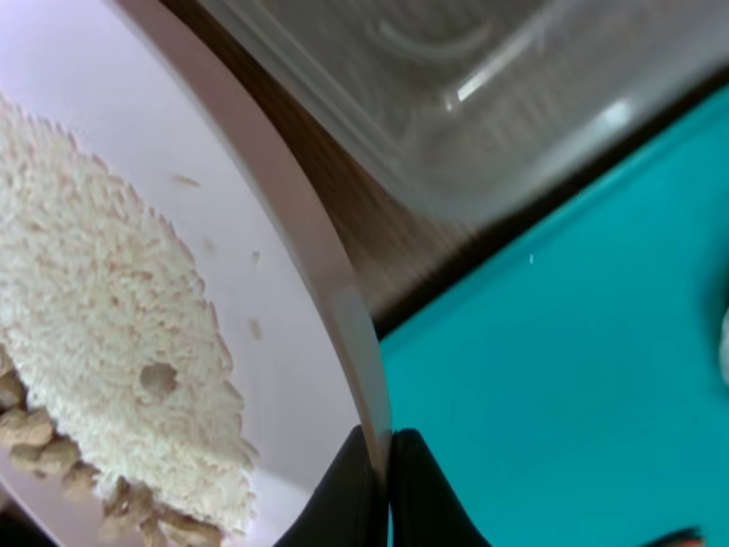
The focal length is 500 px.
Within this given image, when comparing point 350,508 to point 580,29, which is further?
point 580,29

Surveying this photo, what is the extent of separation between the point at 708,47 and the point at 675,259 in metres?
0.080

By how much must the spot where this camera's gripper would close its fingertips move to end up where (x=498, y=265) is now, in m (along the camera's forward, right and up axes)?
(0.103, 0.051, 0.037)

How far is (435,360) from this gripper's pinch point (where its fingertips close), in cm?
13.4

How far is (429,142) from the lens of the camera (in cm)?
19.0

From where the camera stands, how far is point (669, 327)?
21.0cm

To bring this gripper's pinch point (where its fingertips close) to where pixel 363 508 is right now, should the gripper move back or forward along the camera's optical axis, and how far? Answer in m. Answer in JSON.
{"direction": "back", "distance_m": 0.031}

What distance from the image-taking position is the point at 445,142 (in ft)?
0.622

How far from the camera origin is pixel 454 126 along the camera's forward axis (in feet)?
0.613

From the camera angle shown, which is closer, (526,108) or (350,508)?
(350,508)

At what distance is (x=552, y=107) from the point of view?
18.1 centimetres

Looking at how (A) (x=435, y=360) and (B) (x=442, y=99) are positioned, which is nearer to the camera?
(B) (x=442, y=99)

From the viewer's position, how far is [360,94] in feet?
0.608

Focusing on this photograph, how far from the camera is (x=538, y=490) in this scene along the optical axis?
251 millimetres

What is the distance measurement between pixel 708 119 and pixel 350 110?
13.0 cm

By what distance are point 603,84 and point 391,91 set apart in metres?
0.078

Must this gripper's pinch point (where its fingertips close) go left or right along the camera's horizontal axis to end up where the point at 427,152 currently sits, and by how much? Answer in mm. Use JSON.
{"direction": "right", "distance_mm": 21}

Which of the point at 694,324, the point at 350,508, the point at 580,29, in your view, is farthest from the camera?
the point at 694,324

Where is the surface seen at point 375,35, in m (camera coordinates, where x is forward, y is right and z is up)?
(0.177, 0.004, 0.085)

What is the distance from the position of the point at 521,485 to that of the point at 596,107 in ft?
0.612

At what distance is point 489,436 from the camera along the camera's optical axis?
241 mm

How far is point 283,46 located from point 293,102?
20 mm

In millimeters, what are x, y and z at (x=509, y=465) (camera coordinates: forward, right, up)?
(247, 74, -98)

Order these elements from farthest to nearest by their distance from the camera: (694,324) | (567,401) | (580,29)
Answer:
(567,401) → (694,324) → (580,29)

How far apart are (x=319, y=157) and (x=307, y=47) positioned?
0.130 ft

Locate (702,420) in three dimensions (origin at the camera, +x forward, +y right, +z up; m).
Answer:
(0.227, 0.162, -0.070)

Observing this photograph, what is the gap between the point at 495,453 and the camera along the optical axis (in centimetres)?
24.4
